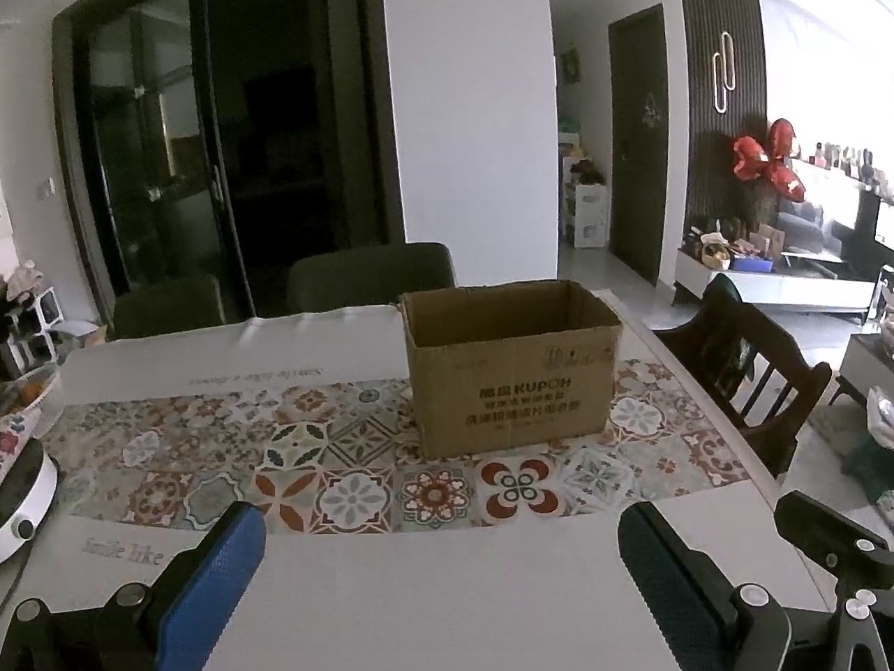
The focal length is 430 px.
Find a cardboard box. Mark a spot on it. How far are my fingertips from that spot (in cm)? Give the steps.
Where the fingertips would meet: at (440, 495), depth ≈ 13.1 cm
Cardboard box: at (514, 364), depth ≈ 42.8 cm
Forward = object depth - fingertip depth = 42.8 - 13.1 = 29.7 cm
Right of the fingertips ≈ 7.4 cm
Down from the fingertips ≈ -5.4 cm
Straight-line distance = √(forward² + right² + down²) = √(29.7² + 7.4² + (-5.4)²) = 31.1 cm
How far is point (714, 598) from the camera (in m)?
0.066
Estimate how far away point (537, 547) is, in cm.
37.7
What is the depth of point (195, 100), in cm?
123.6
